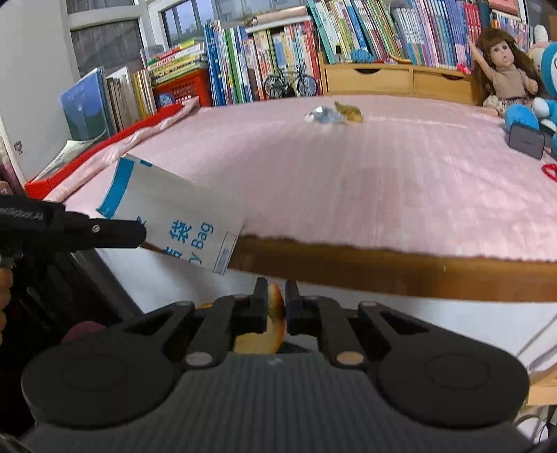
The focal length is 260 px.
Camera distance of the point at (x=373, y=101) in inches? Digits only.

20.9

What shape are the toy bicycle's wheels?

The wheels are round.

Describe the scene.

A pale pinkish tabletop stretches away from a dark gripper, with rows of books along its far side. A small dark bicycle model stands by the books, a doll sits at the right, and two small crumpled items lie toward the back. A folded white piece with drawings and a blue edge is near the gripper at the left.

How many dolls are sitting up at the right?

One doll

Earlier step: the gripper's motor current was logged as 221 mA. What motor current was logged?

221 mA

